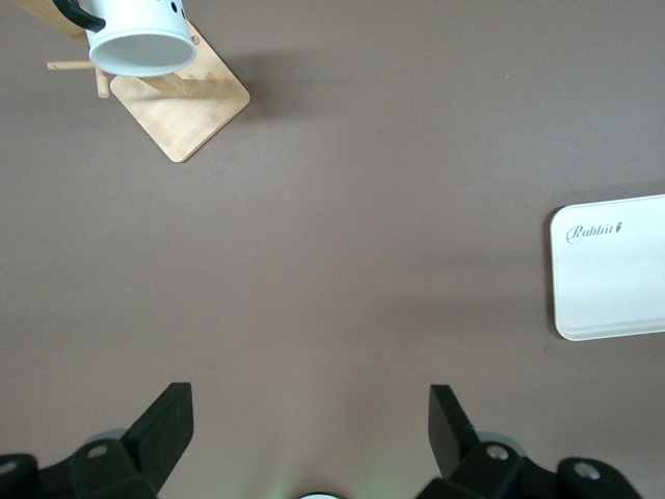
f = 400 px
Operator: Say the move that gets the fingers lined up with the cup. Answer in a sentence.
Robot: In the wrist camera view, aligning the jaws with the cup takes a move of 6.5 in to the left and 9.3 in up.
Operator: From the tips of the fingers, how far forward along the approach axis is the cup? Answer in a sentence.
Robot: The forward distance from the fingertips along the gripper's pointing direction to the cup is 8.3 in.
